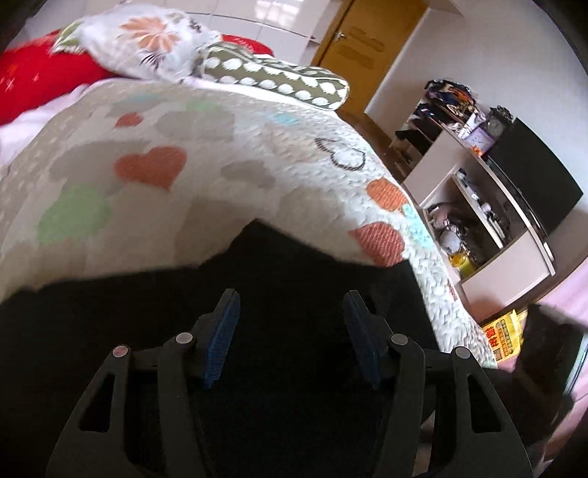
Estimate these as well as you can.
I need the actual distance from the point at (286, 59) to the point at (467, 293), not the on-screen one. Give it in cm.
Approximately 226.4cm.
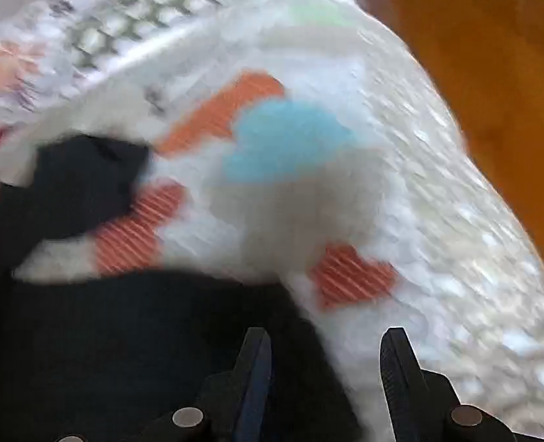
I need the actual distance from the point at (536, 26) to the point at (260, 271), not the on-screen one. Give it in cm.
Approximately 153.3cm.
